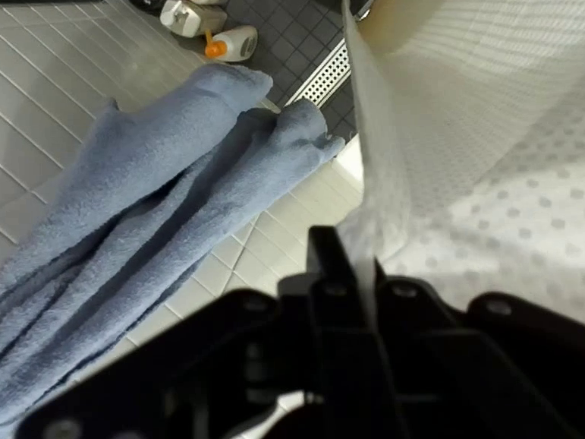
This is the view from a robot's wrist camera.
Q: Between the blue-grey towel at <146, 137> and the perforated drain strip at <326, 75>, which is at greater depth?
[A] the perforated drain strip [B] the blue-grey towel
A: [A] the perforated drain strip
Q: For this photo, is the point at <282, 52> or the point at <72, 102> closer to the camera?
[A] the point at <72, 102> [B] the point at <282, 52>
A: [A] the point at <72, 102>
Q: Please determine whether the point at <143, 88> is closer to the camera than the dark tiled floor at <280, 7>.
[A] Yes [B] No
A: [A] Yes
